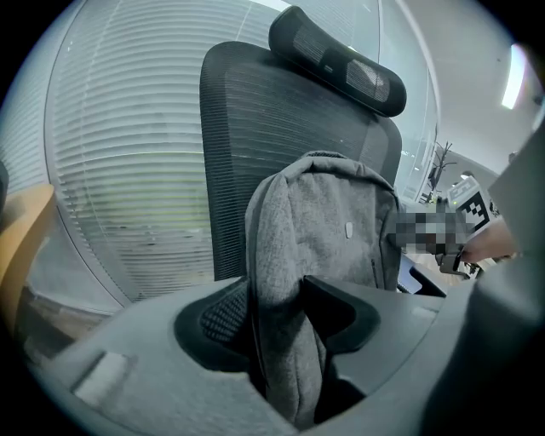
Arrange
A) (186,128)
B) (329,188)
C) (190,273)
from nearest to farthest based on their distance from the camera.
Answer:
(329,188) < (186,128) < (190,273)

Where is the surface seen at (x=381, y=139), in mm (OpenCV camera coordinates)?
(324, -234, 283)

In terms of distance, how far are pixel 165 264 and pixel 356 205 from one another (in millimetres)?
472

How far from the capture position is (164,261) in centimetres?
29.6

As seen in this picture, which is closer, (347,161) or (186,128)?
(347,161)

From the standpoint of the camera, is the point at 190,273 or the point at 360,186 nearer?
the point at 360,186

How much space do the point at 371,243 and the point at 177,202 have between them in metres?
0.43

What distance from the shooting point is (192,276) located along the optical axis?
1.039ft

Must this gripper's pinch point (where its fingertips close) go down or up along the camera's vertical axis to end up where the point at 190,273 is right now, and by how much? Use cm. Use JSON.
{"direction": "down", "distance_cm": 11.0}

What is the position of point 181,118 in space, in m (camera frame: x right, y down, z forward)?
(-0.201, -0.217, 0.206)

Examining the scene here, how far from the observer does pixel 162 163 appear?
9.21 inches

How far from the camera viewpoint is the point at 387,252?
6.62 inches

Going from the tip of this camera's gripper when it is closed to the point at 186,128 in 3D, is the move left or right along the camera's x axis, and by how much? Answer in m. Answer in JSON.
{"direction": "left", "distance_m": 0.203}

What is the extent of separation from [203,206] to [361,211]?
0.36 m

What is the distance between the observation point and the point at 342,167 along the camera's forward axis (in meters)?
0.14

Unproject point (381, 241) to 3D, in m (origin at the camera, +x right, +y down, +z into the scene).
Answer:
(0.177, 0.040, 0.173)

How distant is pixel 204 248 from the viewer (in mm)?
359

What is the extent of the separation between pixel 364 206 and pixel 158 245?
18.75 inches

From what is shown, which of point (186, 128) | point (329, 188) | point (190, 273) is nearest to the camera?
point (329, 188)

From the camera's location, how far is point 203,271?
1.084ft

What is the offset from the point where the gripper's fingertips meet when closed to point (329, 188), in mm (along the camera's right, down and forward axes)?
(55, -85, 26)

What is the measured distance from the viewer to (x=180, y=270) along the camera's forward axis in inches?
12.01

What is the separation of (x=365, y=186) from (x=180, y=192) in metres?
0.39

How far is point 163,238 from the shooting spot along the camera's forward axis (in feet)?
0.96

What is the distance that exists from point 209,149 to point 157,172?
0.21 meters

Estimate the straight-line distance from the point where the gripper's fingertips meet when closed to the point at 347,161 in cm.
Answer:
15.0
